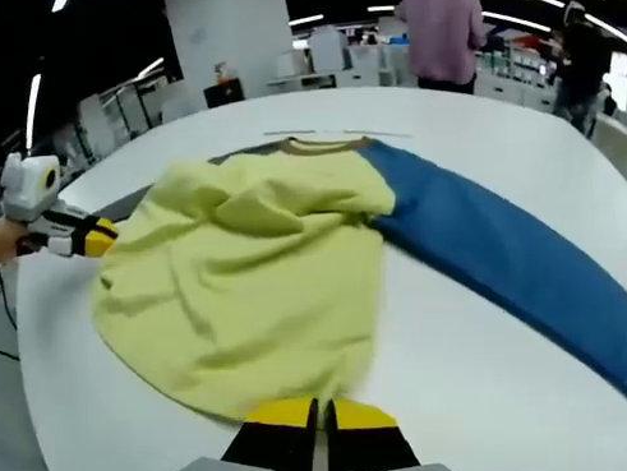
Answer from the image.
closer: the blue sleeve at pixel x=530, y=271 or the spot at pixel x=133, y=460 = the spot at pixel x=133, y=460
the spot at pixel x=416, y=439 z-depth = 83 millimetres
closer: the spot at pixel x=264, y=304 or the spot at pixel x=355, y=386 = the spot at pixel x=355, y=386
